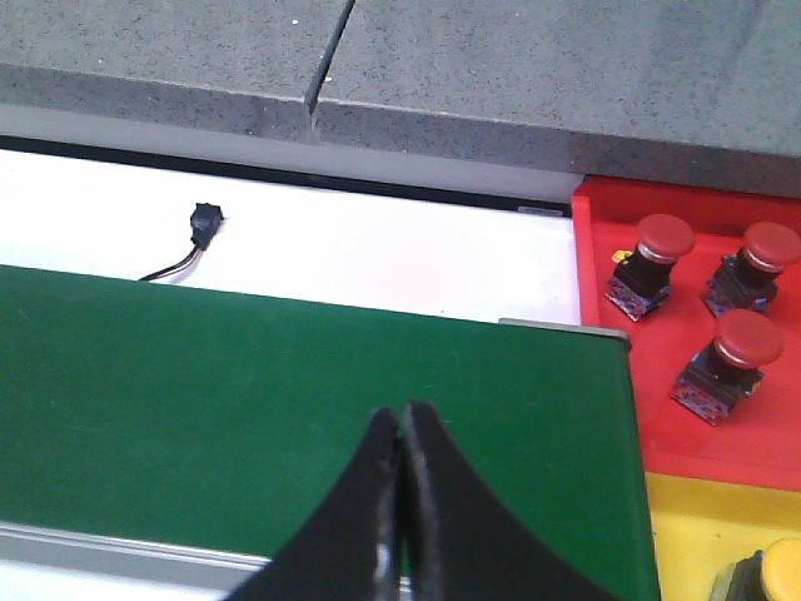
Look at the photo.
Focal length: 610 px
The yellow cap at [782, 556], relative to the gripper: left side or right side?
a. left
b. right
b.
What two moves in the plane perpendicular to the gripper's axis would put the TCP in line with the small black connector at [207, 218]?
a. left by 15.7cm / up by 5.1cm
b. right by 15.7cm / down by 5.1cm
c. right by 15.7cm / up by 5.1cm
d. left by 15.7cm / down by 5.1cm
d.
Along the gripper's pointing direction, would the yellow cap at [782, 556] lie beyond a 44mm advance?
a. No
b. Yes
b.
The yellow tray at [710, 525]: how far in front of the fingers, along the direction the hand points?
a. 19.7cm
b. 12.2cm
a.
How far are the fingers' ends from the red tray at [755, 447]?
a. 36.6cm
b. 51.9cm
a.
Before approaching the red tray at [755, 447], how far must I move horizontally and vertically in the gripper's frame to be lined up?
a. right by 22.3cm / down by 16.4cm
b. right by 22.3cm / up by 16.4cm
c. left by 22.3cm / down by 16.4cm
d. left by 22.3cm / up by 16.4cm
a.
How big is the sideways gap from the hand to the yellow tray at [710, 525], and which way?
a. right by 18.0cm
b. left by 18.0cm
a.
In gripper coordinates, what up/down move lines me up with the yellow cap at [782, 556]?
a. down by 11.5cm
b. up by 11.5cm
a.
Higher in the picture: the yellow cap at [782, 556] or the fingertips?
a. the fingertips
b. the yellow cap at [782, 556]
a.
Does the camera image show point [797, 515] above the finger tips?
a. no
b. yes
a.
